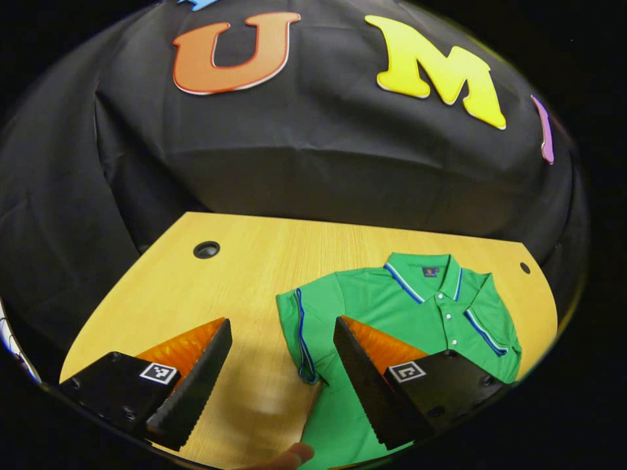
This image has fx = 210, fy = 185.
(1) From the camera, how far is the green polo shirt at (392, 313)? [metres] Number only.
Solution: 0.262
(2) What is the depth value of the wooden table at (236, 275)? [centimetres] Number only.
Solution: 31.2
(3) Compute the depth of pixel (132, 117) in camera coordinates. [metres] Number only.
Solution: 0.265
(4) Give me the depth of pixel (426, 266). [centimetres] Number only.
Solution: 35.7
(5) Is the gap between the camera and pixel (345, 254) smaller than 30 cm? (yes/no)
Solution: no
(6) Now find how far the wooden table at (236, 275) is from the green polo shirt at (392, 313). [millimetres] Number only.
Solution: 248
